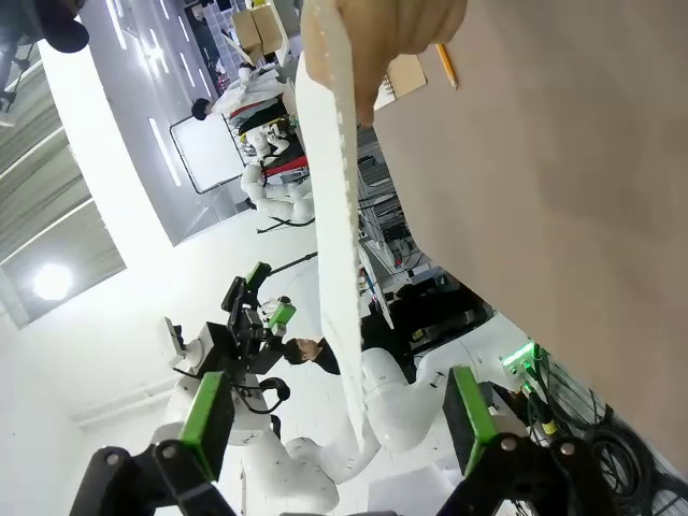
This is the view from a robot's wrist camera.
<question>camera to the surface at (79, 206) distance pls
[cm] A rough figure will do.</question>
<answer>344 cm</answer>
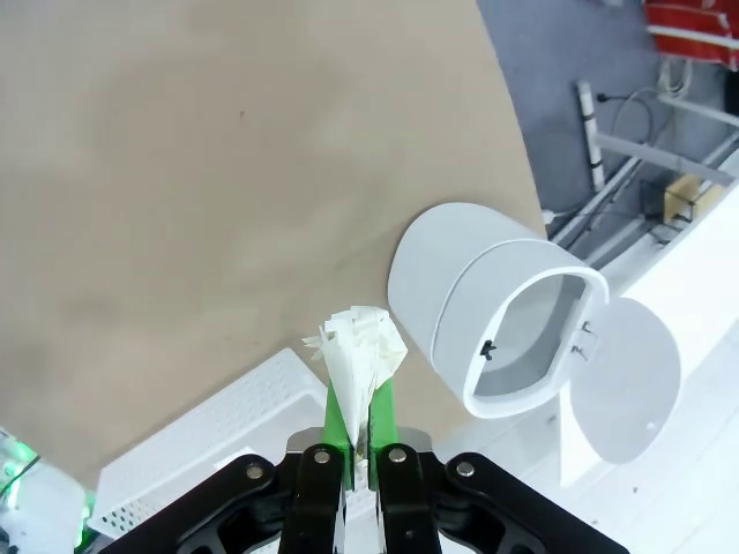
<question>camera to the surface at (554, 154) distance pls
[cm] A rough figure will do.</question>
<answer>150 cm</answer>
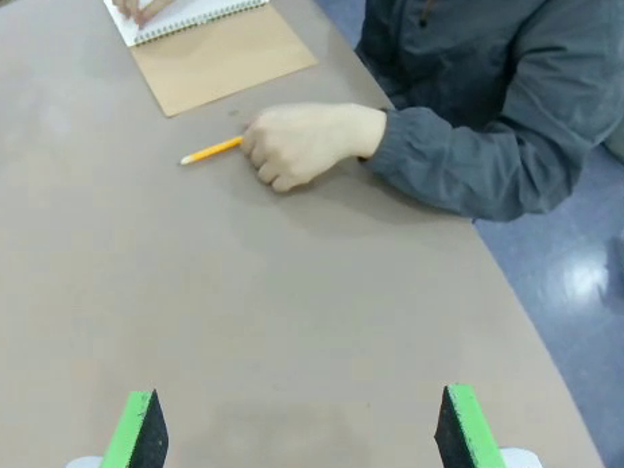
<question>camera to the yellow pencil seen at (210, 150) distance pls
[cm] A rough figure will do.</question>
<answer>52 cm</answer>
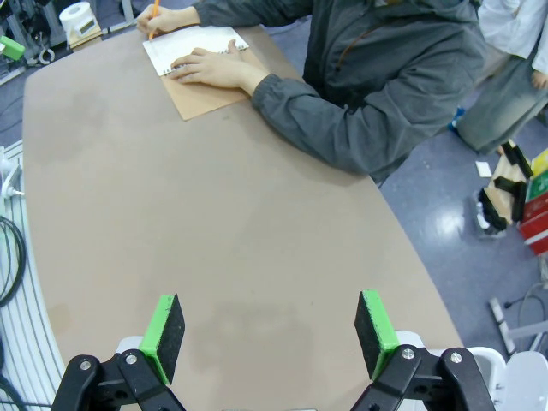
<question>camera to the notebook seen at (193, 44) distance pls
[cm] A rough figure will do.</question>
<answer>61 cm</answer>
